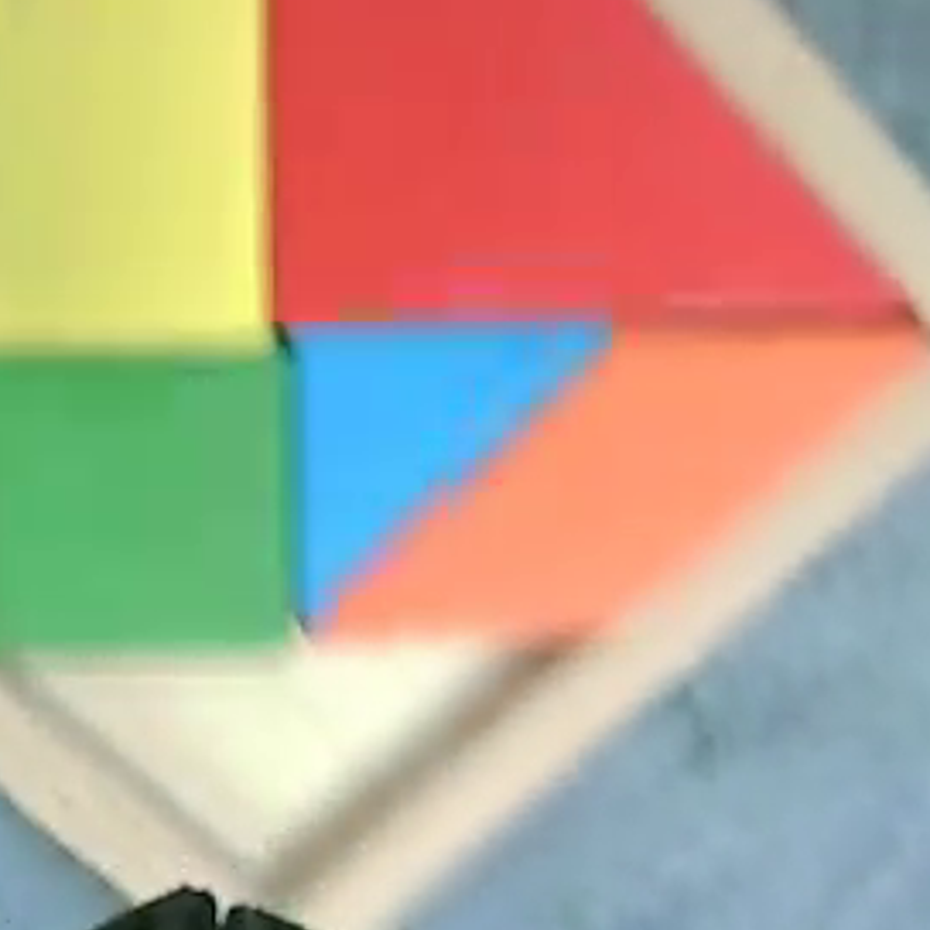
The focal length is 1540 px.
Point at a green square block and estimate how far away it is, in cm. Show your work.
Pixel: (128, 470)
Endpoints: (123, 355), (127, 646)
Span in the image = sqrt((127 - 123)^2 + (646 - 355)^2) = 291 px
Real span ≈ 3.3 cm
Distance = focal length * real span / span in the image = 1540 * 3.3 / 291 = 17.5 cm
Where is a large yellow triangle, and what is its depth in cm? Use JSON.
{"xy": [29, 169], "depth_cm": 16.0}
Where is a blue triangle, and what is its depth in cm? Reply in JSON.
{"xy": [408, 408], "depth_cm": 16.8}
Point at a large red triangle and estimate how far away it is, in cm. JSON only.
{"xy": [500, 145], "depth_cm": 15.9}
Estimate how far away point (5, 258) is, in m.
0.163
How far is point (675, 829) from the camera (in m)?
0.196
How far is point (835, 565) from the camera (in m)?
0.185
